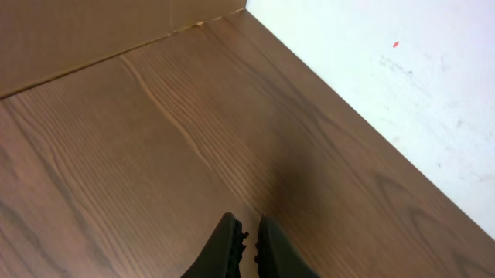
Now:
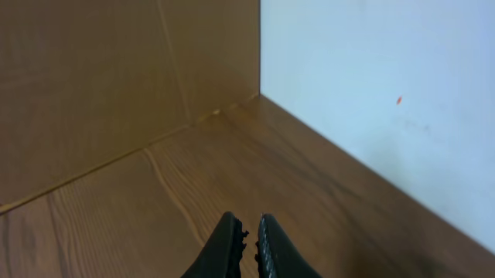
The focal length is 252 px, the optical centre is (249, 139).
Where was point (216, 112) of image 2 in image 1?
[201, 23]
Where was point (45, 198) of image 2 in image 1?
[1, 105]
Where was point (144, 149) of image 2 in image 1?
[121, 56]
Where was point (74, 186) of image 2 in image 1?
[38, 93]
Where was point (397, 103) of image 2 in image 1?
[393, 47]
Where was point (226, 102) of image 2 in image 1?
[211, 13]
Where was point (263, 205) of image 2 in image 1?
[257, 127]
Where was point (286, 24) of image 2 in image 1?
out of view
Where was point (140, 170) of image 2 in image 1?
[121, 81]
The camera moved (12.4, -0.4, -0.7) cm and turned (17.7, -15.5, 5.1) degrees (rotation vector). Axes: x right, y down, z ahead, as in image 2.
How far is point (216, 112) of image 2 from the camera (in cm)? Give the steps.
In image 1: (201, 23)
Lens distortion: small
Without the rotation = (201, 23) rotated by (-17.7, 15.5, -5.1) degrees = (265, 111)
Disparity in x = 265 − 216 = 49 px
Pixels from centre = 265 − 249 = 16 px
Depth = (focal length × move right − pixels from centre × move ahead) / disparity = (252 × 12.4 − 16 × (-0.7)) / 49 = (3124.8 − (-11.2)) / 49 = 3136 / 49 = 64.0 cm
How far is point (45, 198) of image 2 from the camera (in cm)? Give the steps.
In image 1: (1, 105)
Lens distortion: small
Without the rotation = (1, 105) rotated by (-17.7, 15.5, -5.1) degrees = (108, 199)
Disparity in x = 108 − 45 = 63 px
Pixels from centre = 108 − 249 = -141 px
Depth = (focal length × move right − pixels from centre × move ahead) / disparity = (252 × 12.4 − (-141) × (-0.7)) / 63 = (3124.8 − 98.7) / 63 = 3026.1 / 63 = 48.0 cm
